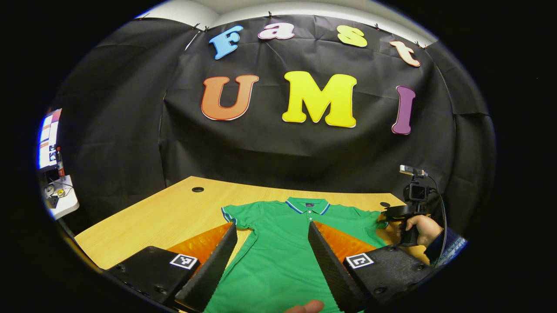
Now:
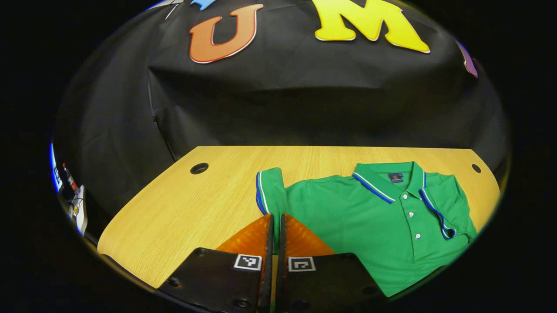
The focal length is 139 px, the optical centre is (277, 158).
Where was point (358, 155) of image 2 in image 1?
[290, 192]
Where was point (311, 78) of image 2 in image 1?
[272, 149]
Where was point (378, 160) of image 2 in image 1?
[300, 195]
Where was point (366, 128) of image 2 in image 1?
[299, 178]
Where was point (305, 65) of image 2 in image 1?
[271, 141]
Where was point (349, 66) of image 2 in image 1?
[295, 144]
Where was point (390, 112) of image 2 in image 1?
[316, 170]
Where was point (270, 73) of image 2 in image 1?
[252, 142]
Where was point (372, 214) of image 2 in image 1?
[283, 214]
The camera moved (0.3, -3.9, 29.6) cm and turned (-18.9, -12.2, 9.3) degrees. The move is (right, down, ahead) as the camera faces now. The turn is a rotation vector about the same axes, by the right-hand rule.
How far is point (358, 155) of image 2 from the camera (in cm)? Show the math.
Match in image 1: (290, 192)
Lens distortion: too large to triangulate
Depth by eye: about 28.2 cm
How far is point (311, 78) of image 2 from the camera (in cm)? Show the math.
Match in image 1: (272, 149)
Lens distortion: too large to triangulate
Depth by eye: about 26.4 cm
